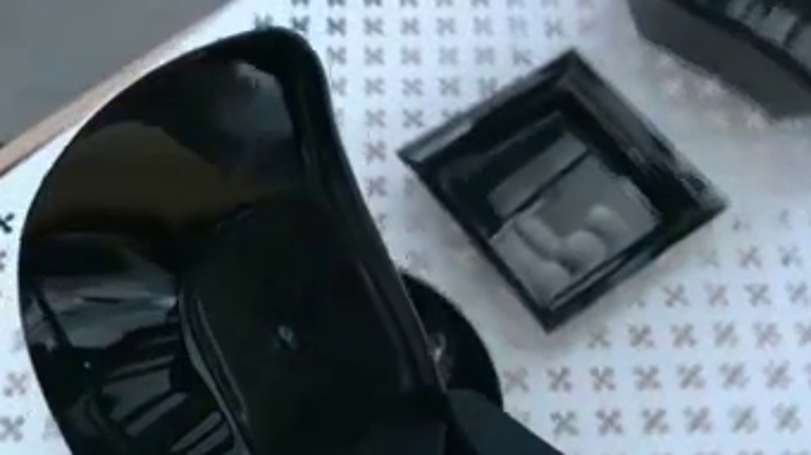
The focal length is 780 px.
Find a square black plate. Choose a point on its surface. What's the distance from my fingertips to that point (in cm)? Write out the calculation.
Where the fingertips would meet: pixel (446, 431), depth ~ 11.0 cm
Square black plate: pixel (573, 194), depth ~ 21.0 cm
Ahead = object depth - fingertip depth = 21.0 - 11.0 = 10.0 cm
Right of the fingertips ~ 4.4 cm
Down from the fingertips ~ -4.7 cm
Distance = sqrt(ahead**2 + right**2 + down**2) = sqrt(10.0**2 + 4.4**2 + (-4.7)**2) = 11.9 cm
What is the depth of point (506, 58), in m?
0.236
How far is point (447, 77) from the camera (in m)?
0.232
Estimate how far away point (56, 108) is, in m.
1.379
